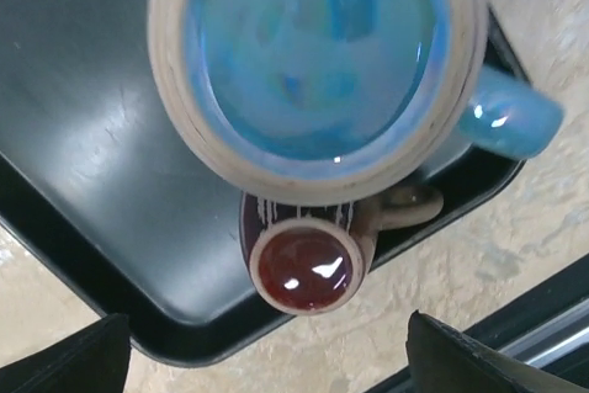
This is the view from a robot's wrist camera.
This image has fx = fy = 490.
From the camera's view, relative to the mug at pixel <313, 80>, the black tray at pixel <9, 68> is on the left.
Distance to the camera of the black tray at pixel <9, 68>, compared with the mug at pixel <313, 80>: farther.
